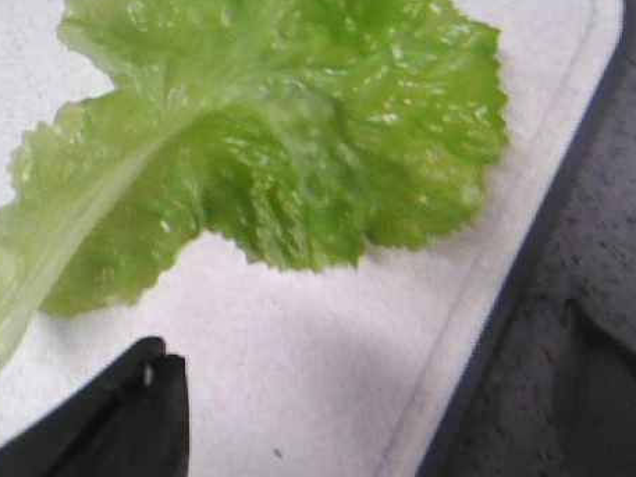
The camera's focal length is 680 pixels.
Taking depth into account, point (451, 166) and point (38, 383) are 129mm apart.
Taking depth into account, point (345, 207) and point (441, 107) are 40mm apart.
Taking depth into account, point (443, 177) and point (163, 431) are 109mm apart.
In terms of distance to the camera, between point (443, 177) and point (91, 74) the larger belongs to point (91, 74).
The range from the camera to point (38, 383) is 199mm.
